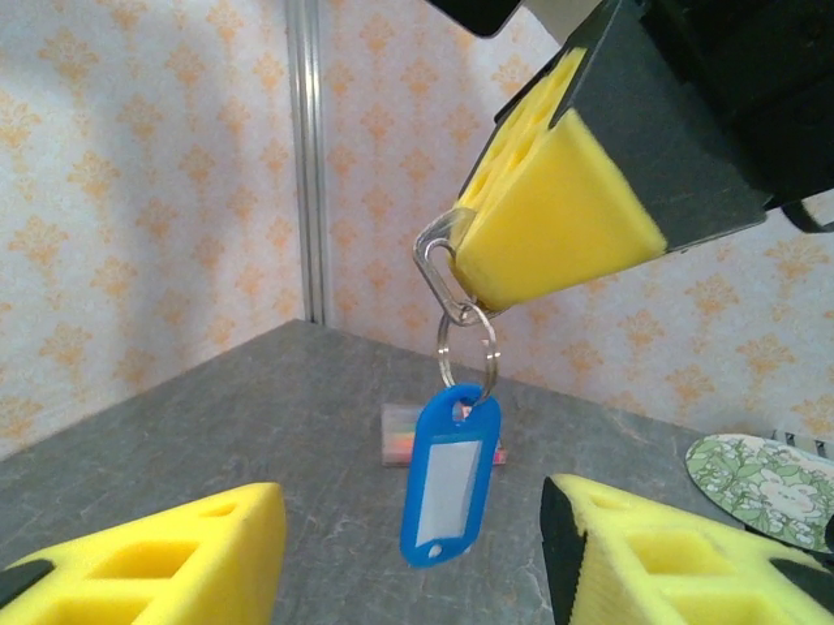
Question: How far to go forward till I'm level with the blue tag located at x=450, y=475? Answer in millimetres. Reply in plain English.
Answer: The approach depth from the fingertips to the blue tag located at x=450, y=475 is about 14 millimetres.

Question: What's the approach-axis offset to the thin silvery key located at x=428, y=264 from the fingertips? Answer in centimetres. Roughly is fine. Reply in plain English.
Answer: Ignoring sideways offset, the thin silvery key located at x=428, y=264 is ahead of the fingertips along the approach axis by 3 centimetres.

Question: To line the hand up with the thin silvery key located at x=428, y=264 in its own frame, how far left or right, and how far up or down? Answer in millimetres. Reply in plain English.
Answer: In the tool frame, pointing the fingers straight at the thin silvery key located at x=428, y=264 calls for a shift of 2 millimetres right and 33 millimetres up.

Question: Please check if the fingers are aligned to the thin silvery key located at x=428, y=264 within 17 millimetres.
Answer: no

